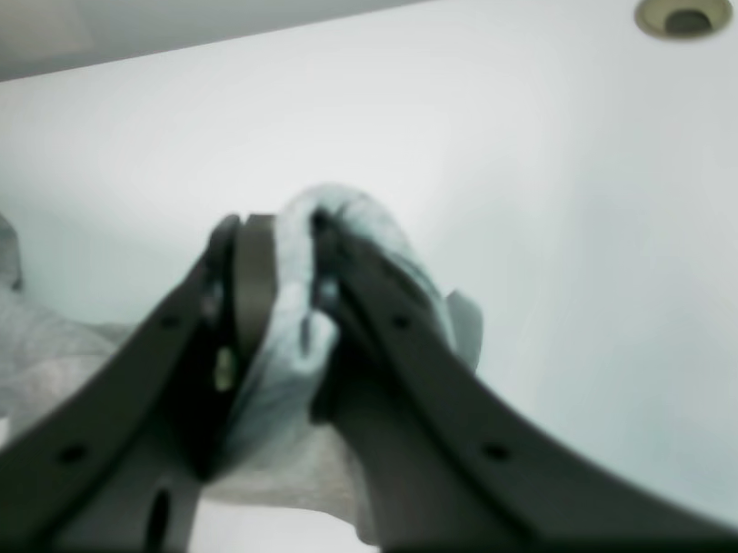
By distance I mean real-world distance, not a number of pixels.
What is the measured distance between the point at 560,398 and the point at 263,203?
10.43 inches

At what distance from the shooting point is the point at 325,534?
11.71 inches

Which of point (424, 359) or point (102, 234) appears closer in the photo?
point (424, 359)

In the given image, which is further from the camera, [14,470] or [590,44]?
[590,44]

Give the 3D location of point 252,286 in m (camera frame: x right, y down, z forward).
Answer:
(-0.022, 0.002, 0.093)

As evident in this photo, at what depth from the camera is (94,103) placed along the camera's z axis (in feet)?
1.749

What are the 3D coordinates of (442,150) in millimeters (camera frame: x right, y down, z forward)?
(57, -103, 420)

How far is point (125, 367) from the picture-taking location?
6.8cm

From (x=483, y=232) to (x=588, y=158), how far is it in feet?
0.313

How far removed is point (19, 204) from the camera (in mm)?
472

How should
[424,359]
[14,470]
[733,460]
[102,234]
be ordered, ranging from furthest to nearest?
[102,234] > [733,460] > [424,359] > [14,470]

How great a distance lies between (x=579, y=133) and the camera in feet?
1.338

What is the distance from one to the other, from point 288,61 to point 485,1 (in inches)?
7.78

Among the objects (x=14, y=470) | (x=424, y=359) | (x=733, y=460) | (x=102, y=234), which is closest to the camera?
(x=14, y=470)

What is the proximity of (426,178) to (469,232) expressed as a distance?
0.060 meters

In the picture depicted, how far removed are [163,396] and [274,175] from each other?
390 millimetres

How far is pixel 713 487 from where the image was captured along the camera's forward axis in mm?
288

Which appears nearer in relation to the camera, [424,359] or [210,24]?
[424,359]

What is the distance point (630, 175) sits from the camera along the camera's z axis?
38.3cm

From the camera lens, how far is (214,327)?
0.086 meters

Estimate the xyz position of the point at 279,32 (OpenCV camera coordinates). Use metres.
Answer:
(-0.099, -0.268, 0.536)

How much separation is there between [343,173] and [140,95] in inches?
10.99

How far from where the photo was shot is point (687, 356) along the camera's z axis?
1.052ft
